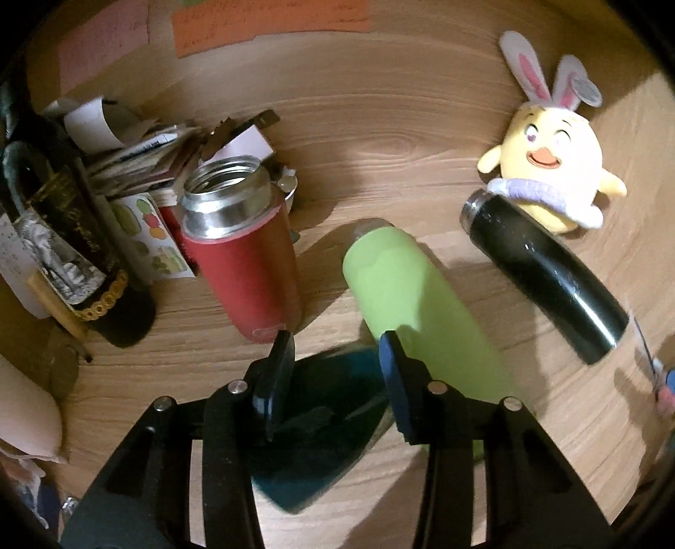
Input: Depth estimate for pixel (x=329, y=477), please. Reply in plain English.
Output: The distance between the lens and pixel (x=329, y=477) is 8.1 cm.
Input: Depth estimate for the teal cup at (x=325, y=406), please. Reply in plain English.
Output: The distance between the lens and the teal cup at (x=325, y=406) is 9.6 cm.
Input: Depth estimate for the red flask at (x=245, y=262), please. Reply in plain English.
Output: The distance between the lens and the red flask at (x=245, y=262) is 12.8 cm.
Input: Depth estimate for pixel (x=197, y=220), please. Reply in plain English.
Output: The distance between the lens and pixel (x=197, y=220) is 11.0 cm.
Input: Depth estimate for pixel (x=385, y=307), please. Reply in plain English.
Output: The distance between the lens and pixel (x=385, y=307) is 15.0 cm.
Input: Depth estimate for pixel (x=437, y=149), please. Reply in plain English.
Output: The distance between the lens and pixel (x=437, y=149) is 31.2 cm.
